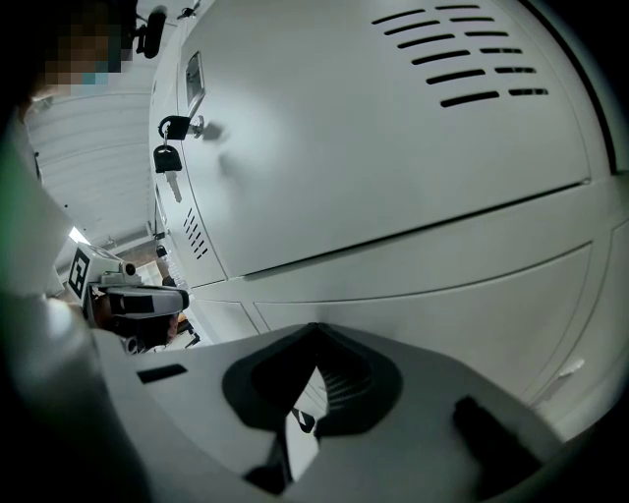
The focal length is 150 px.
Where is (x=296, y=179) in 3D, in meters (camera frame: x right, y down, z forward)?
(-0.010, -0.035, 0.069)

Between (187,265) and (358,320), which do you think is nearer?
(358,320)

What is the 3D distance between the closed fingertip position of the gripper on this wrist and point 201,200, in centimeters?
15.4

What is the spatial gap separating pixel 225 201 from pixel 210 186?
0.086 ft

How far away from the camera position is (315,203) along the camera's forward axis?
0.069 metres

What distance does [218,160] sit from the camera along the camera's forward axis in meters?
0.089

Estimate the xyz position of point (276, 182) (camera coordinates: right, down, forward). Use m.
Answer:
(-0.021, -0.037, 0.074)

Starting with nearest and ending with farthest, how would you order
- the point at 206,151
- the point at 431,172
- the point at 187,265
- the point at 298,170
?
the point at 431,172
the point at 298,170
the point at 206,151
the point at 187,265

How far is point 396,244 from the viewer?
6.0cm

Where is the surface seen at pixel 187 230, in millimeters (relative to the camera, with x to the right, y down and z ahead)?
(-193, -30, 180)

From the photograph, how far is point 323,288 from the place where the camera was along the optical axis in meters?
0.088

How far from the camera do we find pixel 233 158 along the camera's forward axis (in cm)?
8.2

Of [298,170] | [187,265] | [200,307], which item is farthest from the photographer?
[200,307]

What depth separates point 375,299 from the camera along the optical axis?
0.242ft

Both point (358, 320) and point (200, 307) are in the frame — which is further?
point (200, 307)

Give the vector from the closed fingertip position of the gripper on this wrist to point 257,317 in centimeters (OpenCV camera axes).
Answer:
(-5.9, 2.2, 4.4)

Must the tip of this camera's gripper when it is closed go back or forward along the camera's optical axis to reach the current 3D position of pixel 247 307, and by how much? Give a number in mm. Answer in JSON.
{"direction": "forward", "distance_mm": 47}

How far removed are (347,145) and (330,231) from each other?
1.52 inches

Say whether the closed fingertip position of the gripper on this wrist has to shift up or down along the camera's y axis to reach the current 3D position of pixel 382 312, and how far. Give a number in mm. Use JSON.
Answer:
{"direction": "up", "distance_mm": 18}

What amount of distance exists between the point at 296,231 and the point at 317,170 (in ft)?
0.109

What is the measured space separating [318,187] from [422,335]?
9.7cm

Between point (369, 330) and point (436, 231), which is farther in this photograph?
point (369, 330)

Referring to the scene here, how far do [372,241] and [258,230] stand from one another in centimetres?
6.9

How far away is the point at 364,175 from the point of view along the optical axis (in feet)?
0.180

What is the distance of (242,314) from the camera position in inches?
6.71

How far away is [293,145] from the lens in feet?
0.206

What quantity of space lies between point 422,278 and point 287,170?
0.272 ft
